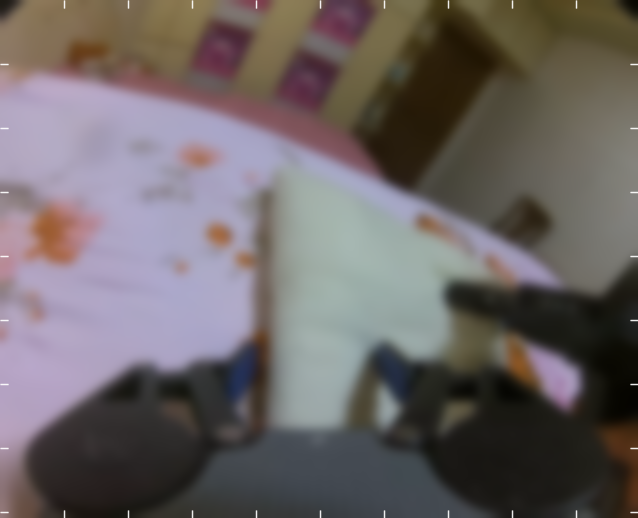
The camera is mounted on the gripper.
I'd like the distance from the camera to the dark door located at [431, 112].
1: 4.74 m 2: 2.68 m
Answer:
2: 2.68 m
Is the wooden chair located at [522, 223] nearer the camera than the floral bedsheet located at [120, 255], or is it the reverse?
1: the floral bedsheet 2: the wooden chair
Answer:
1: the floral bedsheet
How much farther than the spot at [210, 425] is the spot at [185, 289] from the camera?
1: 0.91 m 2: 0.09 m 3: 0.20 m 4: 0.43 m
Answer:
2: 0.09 m
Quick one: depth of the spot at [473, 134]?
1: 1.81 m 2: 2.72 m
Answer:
2: 2.72 m
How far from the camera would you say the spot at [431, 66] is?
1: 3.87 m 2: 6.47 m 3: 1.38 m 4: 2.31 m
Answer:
4: 2.31 m
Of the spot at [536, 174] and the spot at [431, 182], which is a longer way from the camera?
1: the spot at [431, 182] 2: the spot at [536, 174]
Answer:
1: the spot at [431, 182]
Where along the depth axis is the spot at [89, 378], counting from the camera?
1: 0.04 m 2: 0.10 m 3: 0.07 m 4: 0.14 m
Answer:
2: 0.10 m
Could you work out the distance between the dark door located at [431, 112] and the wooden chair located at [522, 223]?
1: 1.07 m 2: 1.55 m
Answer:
2: 1.55 m
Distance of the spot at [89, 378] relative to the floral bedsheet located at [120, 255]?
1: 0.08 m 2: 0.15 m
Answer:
1: 0.08 m
